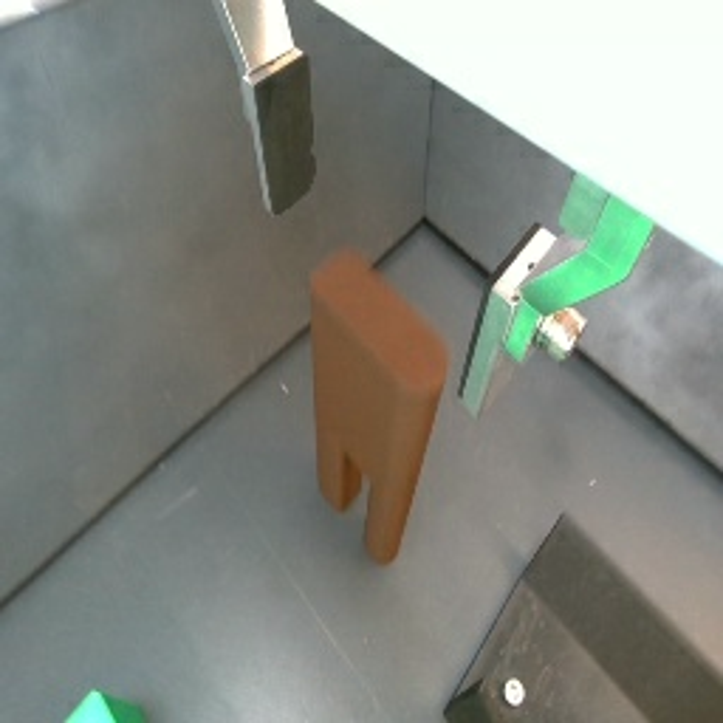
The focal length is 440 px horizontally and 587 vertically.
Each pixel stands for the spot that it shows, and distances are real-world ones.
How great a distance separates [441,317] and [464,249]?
2.30 inches

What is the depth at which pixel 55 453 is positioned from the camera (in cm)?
26.6

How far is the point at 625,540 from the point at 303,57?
0.971 ft

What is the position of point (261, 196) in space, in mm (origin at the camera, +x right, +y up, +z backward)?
(-68, 92, -328)

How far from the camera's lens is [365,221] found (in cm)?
37.9

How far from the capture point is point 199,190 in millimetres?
304

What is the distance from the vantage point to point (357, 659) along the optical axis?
0.836ft

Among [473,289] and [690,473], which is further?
[473,289]

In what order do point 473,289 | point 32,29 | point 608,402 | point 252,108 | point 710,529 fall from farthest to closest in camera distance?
point 473,289 → point 608,402 → point 710,529 → point 32,29 → point 252,108

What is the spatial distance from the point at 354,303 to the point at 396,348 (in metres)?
0.02

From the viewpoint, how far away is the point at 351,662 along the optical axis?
0.25 m

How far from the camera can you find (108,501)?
0.28 metres

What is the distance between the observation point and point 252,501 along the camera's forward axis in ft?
0.97

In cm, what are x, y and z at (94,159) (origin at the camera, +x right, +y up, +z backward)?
(-15.9, 9.4, -26.9)

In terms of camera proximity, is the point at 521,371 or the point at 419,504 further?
the point at 521,371

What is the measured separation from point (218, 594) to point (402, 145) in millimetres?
310

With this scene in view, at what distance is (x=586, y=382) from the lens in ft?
1.14

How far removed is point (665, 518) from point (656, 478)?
22 millimetres

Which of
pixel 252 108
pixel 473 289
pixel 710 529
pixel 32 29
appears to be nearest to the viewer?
pixel 252 108

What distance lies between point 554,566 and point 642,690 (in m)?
0.06

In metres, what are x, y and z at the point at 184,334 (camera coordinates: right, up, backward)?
(-0.116, 0.014, -0.304)

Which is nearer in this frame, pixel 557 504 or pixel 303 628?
pixel 303 628

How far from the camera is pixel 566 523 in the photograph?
10.11 inches
